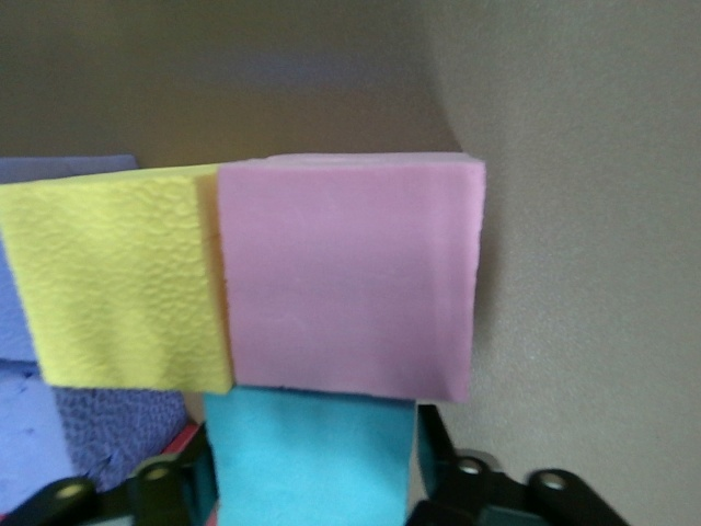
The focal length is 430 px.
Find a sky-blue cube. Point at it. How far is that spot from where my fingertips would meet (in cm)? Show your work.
Where the fingertips would meet: at (325, 419), depth ~ 16.4 cm
Sky-blue cube: at (310, 460), depth ~ 11.8 cm
Forward = object depth - fingertip depth = 11.8 - 16.4 = -4.6 cm
Right of the fingertips ~ -0.1 cm
Down from the fingertips ~ -0.5 cm
Total distance = sqrt(forward**2 + right**2 + down**2) = sqrt((-4.6)**2 + (-0.1)**2 + (-0.5)**2) = 4.6 cm
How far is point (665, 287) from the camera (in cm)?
14.6
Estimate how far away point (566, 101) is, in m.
0.135
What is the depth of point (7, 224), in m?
0.108
